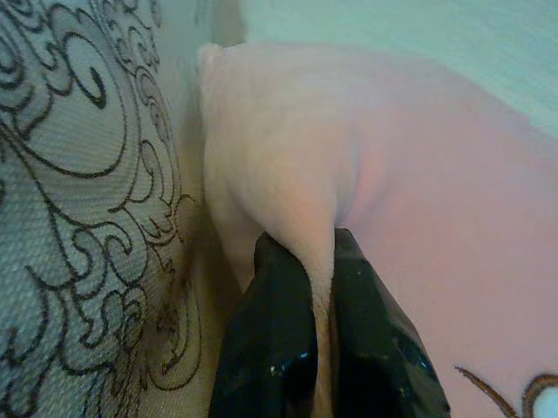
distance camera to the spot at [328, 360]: 7cm
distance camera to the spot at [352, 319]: 6cm
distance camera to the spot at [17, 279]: 7cm
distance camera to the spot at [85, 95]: 9cm
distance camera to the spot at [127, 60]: 12cm
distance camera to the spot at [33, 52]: 8cm
